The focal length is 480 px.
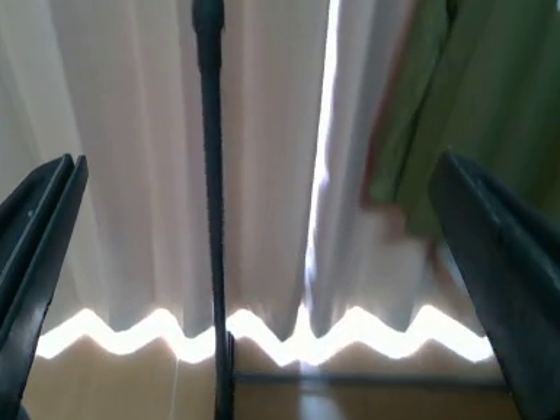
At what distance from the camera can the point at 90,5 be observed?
0.64 metres

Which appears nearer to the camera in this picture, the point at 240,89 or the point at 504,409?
the point at 240,89

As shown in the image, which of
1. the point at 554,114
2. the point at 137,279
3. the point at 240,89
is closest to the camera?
the point at 554,114

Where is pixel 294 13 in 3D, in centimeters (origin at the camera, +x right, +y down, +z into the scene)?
(1.8, -27.4, 66.0)

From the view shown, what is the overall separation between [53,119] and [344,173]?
49.9 centimetres

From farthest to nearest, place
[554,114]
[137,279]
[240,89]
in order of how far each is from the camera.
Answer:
[137,279], [240,89], [554,114]

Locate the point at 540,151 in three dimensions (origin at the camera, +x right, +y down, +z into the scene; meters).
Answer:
(0.311, -0.071, 0.615)

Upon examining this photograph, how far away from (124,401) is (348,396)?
1.617ft

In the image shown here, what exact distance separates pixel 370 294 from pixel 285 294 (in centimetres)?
19.1

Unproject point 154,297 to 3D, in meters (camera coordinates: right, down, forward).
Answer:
(-0.299, 0.207, 1.106)

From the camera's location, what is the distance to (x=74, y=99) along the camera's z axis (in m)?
0.71

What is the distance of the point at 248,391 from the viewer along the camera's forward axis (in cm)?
105.4

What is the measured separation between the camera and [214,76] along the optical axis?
517 mm

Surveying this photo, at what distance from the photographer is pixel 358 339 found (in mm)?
1161

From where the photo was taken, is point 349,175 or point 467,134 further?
point 349,175

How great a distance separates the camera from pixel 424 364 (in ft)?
3.71

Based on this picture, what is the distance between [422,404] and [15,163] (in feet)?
3.17

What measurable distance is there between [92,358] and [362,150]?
0.81m

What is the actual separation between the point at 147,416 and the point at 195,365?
15.6cm

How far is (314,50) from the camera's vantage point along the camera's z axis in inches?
26.86

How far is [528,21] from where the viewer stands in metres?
0.56

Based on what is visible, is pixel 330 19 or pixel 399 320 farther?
pixel 399 320

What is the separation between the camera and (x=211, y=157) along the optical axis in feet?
1.94
